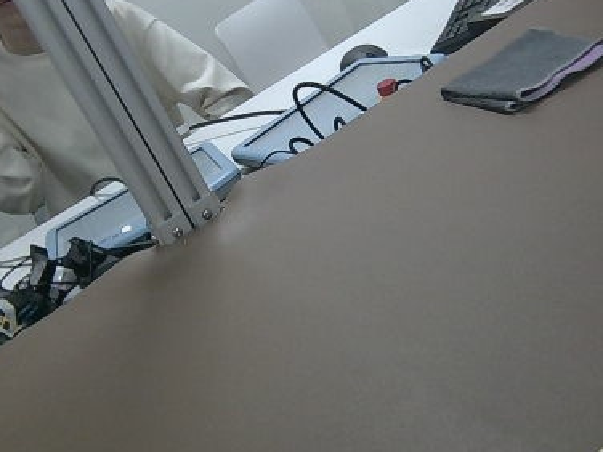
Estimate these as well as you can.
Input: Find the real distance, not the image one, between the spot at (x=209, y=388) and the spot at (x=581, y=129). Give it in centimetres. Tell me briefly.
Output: Roughly 33.4 centimeters in a straight line.
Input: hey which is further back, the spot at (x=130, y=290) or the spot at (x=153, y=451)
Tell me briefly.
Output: The spot at (x=130, y=290), I'd say.
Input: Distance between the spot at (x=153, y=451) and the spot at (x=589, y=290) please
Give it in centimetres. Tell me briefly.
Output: Roughly 26.7 centimeters in a straight line.
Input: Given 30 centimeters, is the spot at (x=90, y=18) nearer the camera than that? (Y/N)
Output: N
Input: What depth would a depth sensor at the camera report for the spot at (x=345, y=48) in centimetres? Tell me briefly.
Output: Close to 148.3 centimeters.
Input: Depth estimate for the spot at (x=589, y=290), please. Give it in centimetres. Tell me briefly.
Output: Close to 40.0 centimeters.
